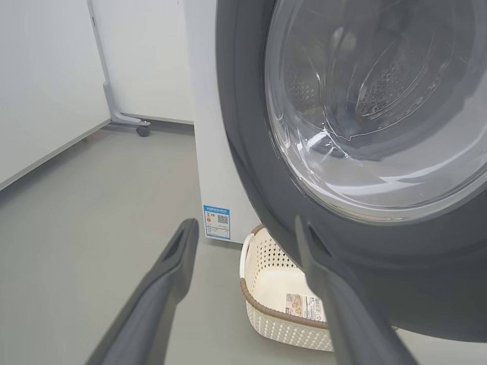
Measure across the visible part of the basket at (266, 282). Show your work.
Physical size ≈ 20.3 cm
Edges: (243, 244), (308, 349)
Apparent size = √((308 − 243)² + (349 − 244)²) = 123 px
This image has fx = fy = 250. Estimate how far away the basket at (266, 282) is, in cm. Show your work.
Distance = focal length × physical size ÷ apparent size = 250 × 20.3 ÷ 123 = 41.3 cm
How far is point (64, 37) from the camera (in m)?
0.743
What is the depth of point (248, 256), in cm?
46.3
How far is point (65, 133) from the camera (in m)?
0.847
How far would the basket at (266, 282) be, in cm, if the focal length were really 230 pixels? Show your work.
Distance = focal length × physical size ÷ apparent size = 230 × 20.3 ÷ 123 = 38.0 cm
